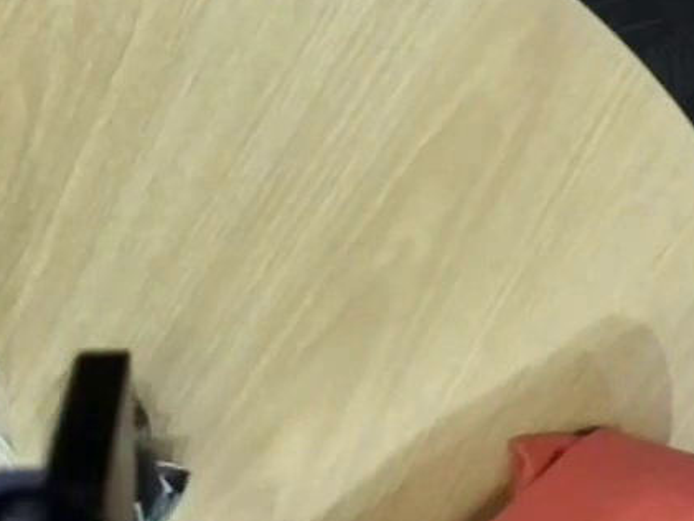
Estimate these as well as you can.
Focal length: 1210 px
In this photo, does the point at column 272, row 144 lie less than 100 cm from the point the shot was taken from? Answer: yes
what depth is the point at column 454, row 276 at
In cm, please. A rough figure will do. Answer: 62 cm
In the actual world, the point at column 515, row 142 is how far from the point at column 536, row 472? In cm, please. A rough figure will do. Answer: 18 cm
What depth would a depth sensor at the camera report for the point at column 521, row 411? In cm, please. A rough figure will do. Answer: 66 cm
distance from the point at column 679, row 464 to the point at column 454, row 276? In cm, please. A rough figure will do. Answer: 16 cm
